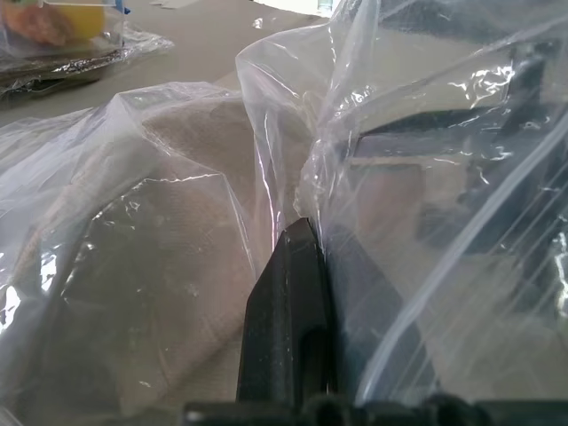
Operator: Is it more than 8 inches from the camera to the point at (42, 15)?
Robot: yes
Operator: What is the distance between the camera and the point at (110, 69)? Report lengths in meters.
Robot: Its depth is about 0.343 meters.
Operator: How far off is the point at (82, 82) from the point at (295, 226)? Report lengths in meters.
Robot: roughly 0.326 meters
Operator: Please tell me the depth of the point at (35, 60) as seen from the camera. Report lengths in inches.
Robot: I'd say 11.2 inches.
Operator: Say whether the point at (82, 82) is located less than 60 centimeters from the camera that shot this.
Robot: yes
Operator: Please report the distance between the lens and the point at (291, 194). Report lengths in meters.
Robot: Looks like 0.103 meters.
